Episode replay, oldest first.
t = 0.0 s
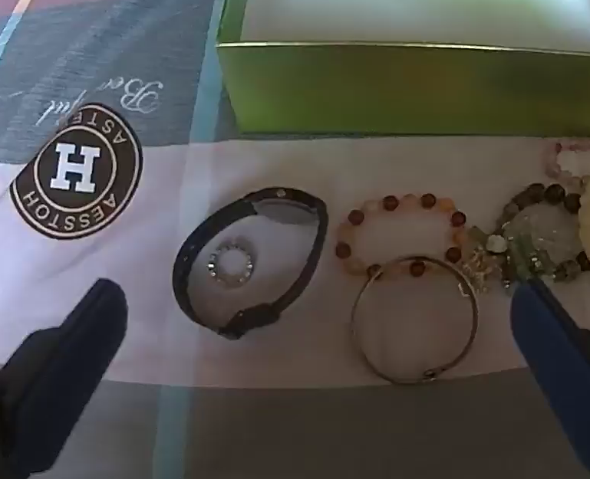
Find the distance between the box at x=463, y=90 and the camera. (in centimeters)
Approximately 21 cm.
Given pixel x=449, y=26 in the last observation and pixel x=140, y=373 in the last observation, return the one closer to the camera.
Pixel x=140, y=373 in the last observation.
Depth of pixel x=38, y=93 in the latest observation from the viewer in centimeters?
Approximately 27 cm.
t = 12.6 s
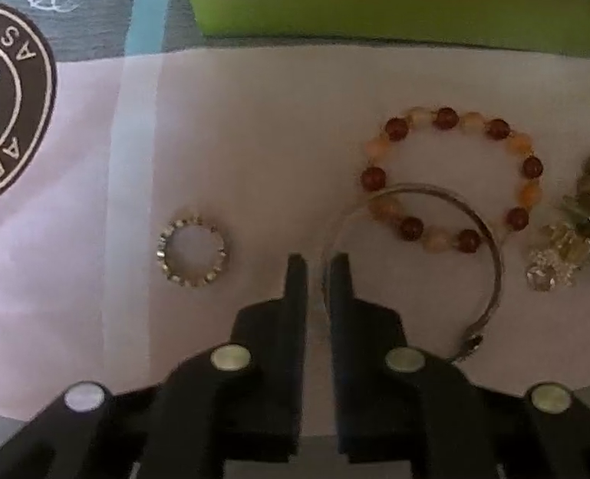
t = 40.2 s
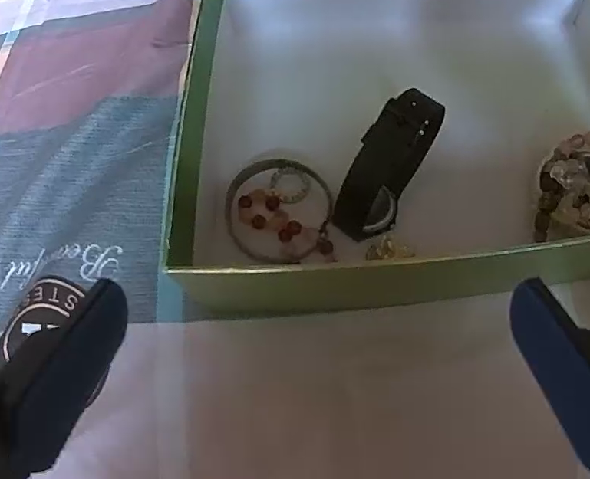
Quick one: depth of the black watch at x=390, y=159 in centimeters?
Approximately 21 cm.
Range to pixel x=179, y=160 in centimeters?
Approximately 20 cm.
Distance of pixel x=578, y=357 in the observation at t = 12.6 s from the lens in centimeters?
Approximately 14 cm.
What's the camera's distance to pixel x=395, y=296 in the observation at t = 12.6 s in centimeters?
Approximately 14 cm.
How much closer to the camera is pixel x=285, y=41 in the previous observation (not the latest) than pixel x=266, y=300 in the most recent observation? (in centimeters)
6 cm.
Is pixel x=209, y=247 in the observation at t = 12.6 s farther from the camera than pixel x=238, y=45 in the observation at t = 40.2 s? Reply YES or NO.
NO.
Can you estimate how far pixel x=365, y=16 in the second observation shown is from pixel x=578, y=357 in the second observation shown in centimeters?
Approximately 14 cm.
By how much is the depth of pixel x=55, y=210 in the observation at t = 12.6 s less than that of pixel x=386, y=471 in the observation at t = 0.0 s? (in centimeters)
4 cm.
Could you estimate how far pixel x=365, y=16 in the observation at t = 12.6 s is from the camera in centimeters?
Approximately 14 cm.
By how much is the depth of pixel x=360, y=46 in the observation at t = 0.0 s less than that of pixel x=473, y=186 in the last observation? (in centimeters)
7 cm.
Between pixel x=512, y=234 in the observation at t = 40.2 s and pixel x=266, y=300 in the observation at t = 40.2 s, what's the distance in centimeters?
Approximately 14 cm.
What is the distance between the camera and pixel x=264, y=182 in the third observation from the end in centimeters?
Approximately 25 cm.
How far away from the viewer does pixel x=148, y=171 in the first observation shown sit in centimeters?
Approximately 25 cm.
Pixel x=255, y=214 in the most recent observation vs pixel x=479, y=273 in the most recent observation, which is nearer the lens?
Pixel x=479, y=273 in the most recent observation.
